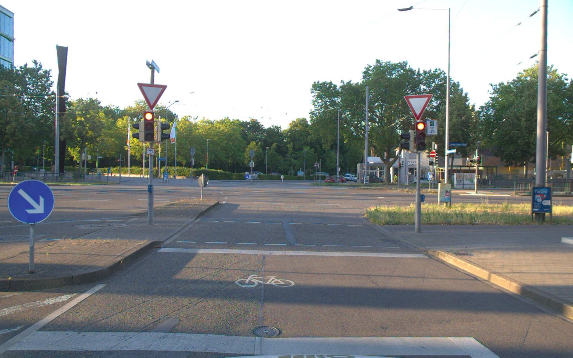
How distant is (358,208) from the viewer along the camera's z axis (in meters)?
23.4

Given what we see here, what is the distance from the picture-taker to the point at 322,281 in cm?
735

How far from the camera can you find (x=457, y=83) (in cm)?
6038

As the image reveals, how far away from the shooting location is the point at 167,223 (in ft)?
47.6

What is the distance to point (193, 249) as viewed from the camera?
33.0ft

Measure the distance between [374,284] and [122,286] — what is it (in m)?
3.63

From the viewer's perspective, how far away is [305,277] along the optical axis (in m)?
7.59

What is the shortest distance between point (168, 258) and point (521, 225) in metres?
12.1

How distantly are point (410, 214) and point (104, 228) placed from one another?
1064 centimetres

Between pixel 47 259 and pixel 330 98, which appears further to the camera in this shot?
pixel 330 98

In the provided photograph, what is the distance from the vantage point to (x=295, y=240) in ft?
39.4

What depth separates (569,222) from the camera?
16764mm

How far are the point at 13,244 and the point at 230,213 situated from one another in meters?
8.85

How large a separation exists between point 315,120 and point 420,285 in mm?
59832

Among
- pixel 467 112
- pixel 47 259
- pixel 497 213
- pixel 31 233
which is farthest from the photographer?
pixel 467 112

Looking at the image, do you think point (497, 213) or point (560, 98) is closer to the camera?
point (497, 213)

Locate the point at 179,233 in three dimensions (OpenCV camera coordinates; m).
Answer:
(-2.95, 1.44, 12.71)

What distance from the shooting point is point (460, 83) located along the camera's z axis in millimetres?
60282

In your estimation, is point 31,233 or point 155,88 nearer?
point 31,233

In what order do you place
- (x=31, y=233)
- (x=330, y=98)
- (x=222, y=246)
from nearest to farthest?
(x=222, y=246), (x=31, y=233), (x=330, y=98)

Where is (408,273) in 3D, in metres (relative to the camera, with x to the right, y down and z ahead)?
(1.94, 1.54, 7.98)

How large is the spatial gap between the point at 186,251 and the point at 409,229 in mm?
7751

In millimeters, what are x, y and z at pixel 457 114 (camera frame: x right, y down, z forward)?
(20298, -7174, 58957)
